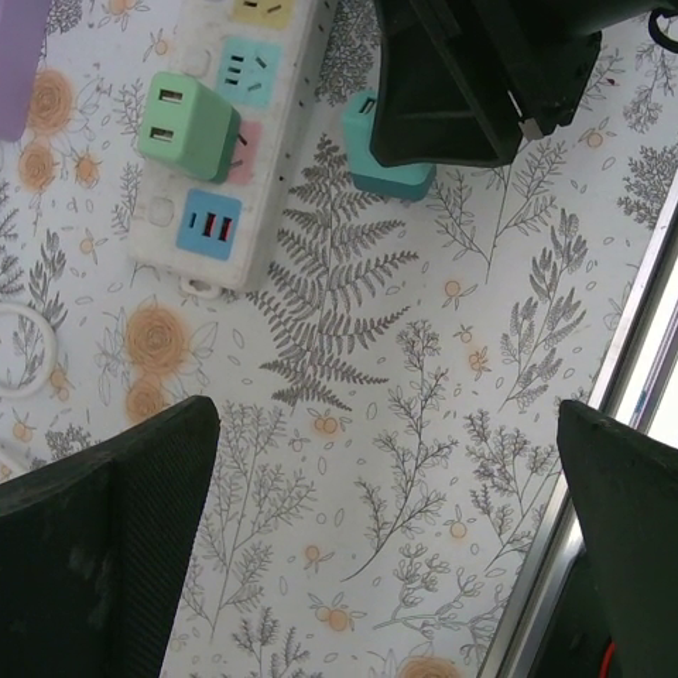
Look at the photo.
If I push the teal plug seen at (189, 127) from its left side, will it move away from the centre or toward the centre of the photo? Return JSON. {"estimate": "toward the centre"}
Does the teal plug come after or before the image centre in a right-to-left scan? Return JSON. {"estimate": "after"}
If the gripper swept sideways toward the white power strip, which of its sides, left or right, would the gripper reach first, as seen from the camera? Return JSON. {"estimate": "right"}
